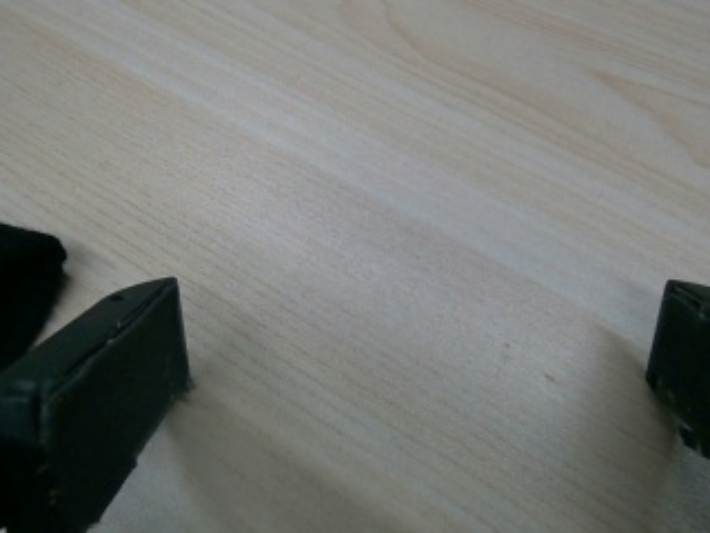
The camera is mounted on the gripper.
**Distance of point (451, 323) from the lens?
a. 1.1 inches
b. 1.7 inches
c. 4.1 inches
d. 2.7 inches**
c.

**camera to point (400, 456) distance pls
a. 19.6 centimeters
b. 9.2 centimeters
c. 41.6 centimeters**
b.

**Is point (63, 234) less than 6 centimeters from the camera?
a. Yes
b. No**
b.

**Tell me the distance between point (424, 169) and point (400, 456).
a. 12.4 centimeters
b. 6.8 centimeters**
b.

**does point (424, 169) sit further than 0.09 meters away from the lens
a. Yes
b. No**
a.

